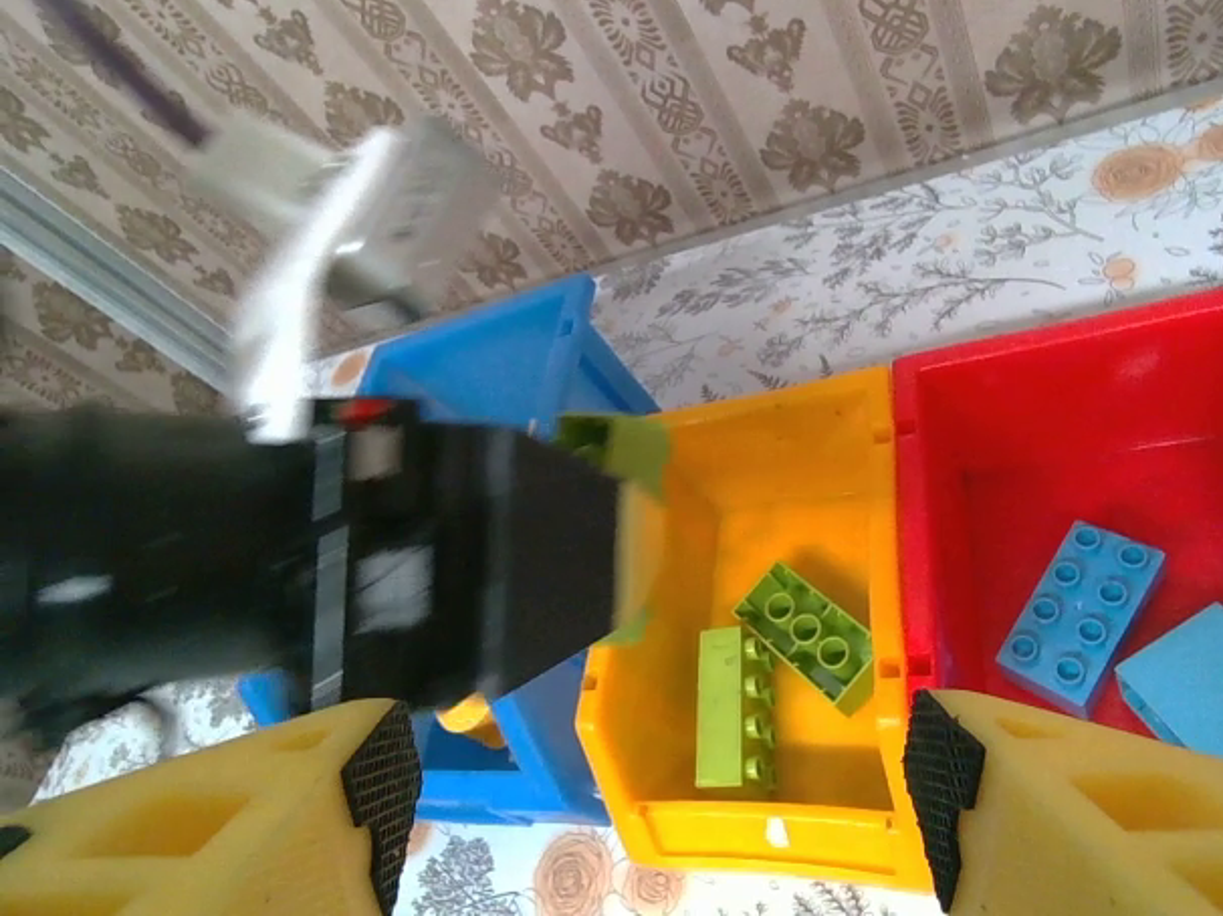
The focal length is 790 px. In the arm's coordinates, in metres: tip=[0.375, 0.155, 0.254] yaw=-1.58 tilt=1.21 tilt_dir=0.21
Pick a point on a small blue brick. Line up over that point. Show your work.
Small blue brick: pixel (1100, 578)
Where the gripper would land: below the picture
Error right in the picture: about 0.063 m
Error up in the picture: about 0.110 m
Picture right, in the arm's axes = (cos(yaw), sin(yaw)) = (cos(-1.58), sin(-1.58)) = (-0.009, -1.000)
Picture up, in the arm's axes = (-sin(yaw), cos(yaw)) = (1.000, -0.009)
Move = error right * picture right + error up * picture up = 0.063 * (-0.009, -1.000) + 0.110 * (1.000, -0.009) = (0.109, -0.064) m
Target = tip + move = (0.375, 0.155) + (0.109, -0.064) = (0.484, 0.091) m
Distance to move = sqrt(0.109^2 + (-0.064)^2) = 0.126 m
Lined up to begin with (within 0.02 m)? 0.126 >= 0.02, so no
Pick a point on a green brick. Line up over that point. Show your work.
Green brick: pixel (788, 612)
Where the gripper would land: below the picture
Error right in the picture: about -0.058 m
Error up in the picture: about 0.133 m
Picture right, in the arm's axes = (cos(yaw), sin(yaw)) = (cos(-1.58), sin(-1.58)) = (-0.009, -1.000)
Picture up, in the arm's axes = (-sin(yaw), cos(yaw)) = (1.000, -0.009)
Move = error right * picture right + error up * picture up = -0.058 * (-0.009, -1.000) + 0.133 * (1.000, -0.009) = (0.134, 0.057) m
Target = tip + move = (0.375, 0.155) + (0.134, 0.057) = (0.509, 0.212) m
Distance to move = sqrt(0.134^2 + 0.057^2) = 0.146 m
Lined up to begin with (within 0.02 m)? 0.146 >= 0.02, so no
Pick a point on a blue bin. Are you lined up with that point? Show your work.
Blue bin: pixel (517, 362)
Where the gripper would land: below the picture
Error right in the picture: about -0.170 m
Error up in the picture: about 0.285 m
Picture right, in the arm's axes = (cos(yaw), sin(yaw)) = (cos(-1.58), sin(-1.58)) = (-0.009, -1.000)
Picture up, in the arm's axes = (-sin(yaw), cos(yaw)) = (1.000, -0.009)
Move = error right * picture right + error up * picture up = -0.170 * (-0.009, -1.000) + 0.285 * (1.000, -0.009) = (0.287, 0.167) m
Target = tip + move = (0.375, 0.155) + (0.287, 0.167) = (0.662, 0.322) m
Distance to move = sqrt(0.287^2 + 0.167^2) = 0.332 m
Lined up (within 0.02 m)? 0.332 >= 0.02, so no
